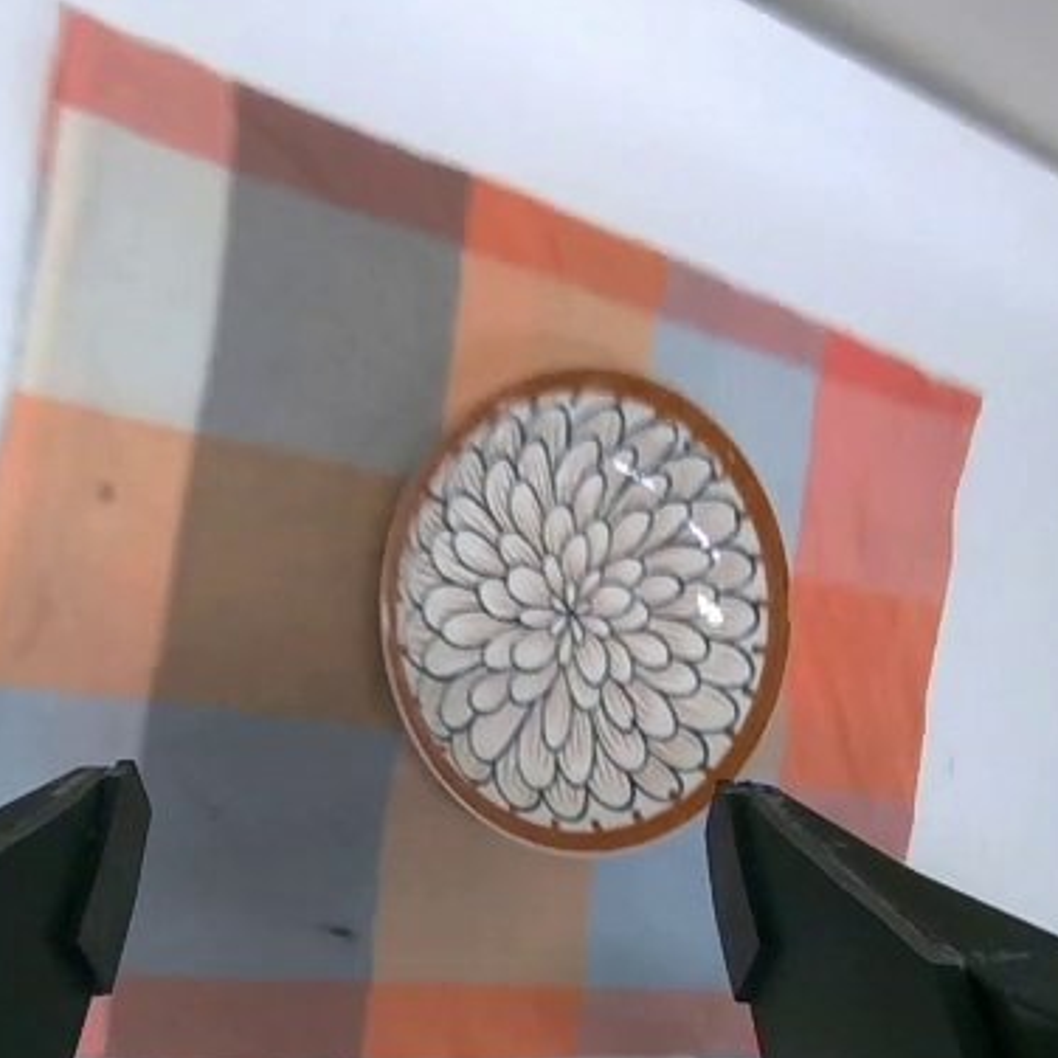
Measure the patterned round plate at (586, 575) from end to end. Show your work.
Physical span ≈ 20.2 cm
Opposite edges: (585, 370), (585, 851)
Apparent span = 851 − 370 = 481 px
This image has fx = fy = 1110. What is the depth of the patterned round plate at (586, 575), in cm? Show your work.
Depth = focal length × physical span / apparent span = 1110 × 20.2 / 481 = 46.6 cm
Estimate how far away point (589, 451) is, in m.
0.489
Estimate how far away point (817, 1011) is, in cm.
11.1
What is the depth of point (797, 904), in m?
0.118
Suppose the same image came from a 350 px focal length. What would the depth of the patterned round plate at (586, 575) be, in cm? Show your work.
Depth = focal length × physical span / apparent span = 350 × 20.2 / 481 = 14.7 cm
